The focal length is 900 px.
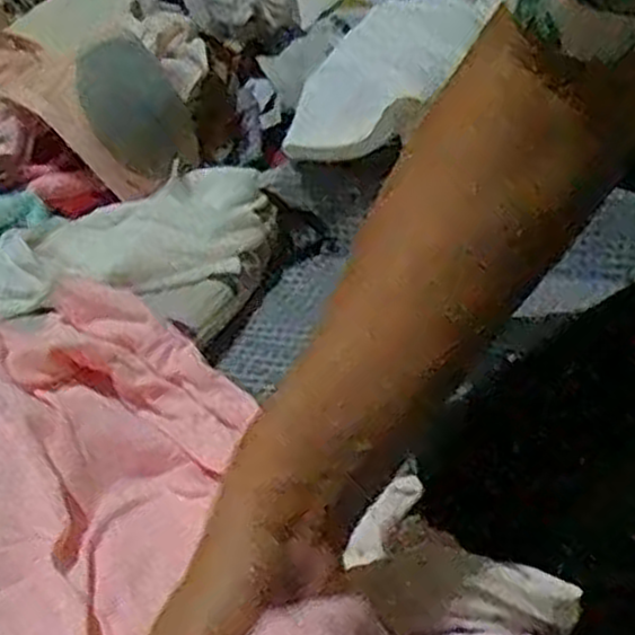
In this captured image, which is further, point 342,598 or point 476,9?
point 476,9

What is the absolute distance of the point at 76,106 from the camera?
2.462 feet

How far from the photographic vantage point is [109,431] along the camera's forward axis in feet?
1.802

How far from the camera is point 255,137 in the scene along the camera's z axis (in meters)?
0.897

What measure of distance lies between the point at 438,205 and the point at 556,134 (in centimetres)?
5.0

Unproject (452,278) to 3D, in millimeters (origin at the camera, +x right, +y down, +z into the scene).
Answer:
(52, -15, 356)

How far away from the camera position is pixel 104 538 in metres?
0.499

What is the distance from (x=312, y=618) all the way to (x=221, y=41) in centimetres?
71.0

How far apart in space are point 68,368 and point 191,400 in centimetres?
8.1

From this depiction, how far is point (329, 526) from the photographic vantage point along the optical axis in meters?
0.340

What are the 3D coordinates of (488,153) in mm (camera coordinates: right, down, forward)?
(65, -62, 353)

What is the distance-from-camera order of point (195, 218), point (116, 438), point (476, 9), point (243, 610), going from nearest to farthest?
point (243, 610), point (116, 438), point (195, 218), point (476, 9)

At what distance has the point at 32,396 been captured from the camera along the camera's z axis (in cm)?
54.7

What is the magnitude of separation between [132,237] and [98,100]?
0.402ft

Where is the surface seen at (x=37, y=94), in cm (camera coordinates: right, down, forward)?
(-22.4, -17.8, 72.1)

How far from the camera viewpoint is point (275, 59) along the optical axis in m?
0.950

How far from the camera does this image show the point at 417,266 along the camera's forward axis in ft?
1.172

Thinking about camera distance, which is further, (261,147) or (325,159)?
(261,147)

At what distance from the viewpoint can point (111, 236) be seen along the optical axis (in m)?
0.747

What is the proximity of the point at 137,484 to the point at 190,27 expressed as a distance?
0.532 metres

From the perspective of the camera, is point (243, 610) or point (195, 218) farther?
point (195, 218)

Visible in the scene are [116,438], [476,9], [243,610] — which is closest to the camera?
[243,610]

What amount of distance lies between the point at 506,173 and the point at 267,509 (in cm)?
15.7
